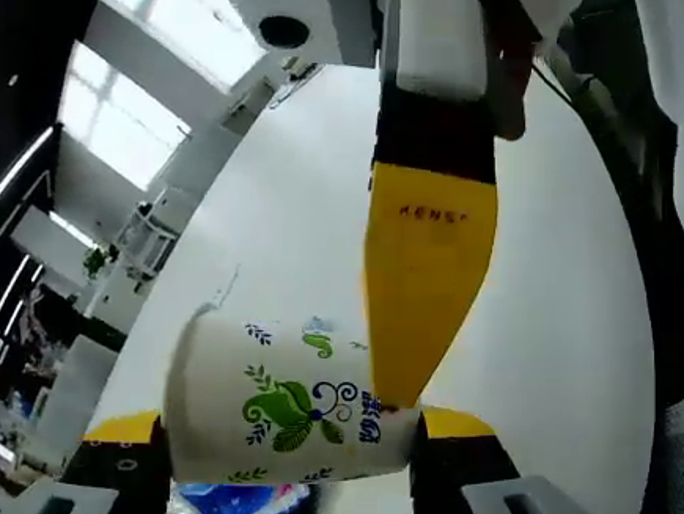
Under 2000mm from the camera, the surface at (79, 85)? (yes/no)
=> No
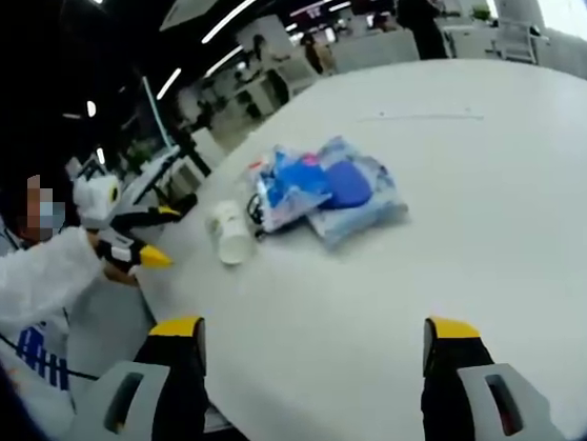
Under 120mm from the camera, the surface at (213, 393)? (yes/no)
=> No
